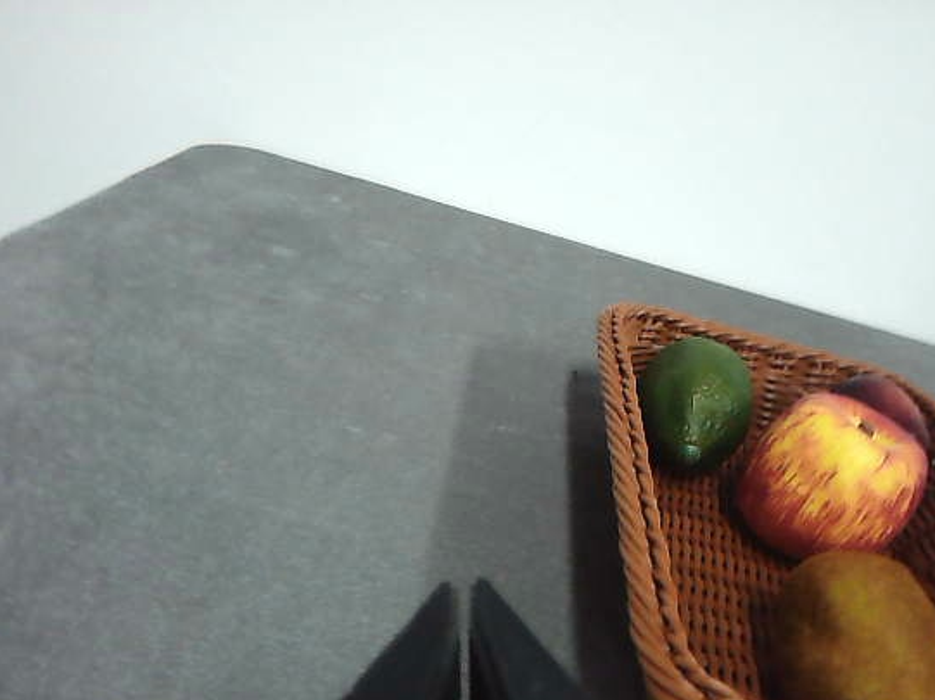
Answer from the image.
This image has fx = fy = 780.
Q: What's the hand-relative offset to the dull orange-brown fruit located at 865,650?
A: 12.7cm right / 8.8cm down / 10.6cm forward
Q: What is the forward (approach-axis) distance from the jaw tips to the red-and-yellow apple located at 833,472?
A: 18.8cm
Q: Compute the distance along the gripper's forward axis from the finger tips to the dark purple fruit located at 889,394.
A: 26.3cm
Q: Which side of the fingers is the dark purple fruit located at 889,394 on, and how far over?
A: 20.7cm right
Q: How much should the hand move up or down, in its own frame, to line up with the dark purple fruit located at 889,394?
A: 5.5cm down
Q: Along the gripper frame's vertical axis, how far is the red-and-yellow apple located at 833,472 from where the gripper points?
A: 6.3cm down
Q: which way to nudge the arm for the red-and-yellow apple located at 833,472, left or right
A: Right
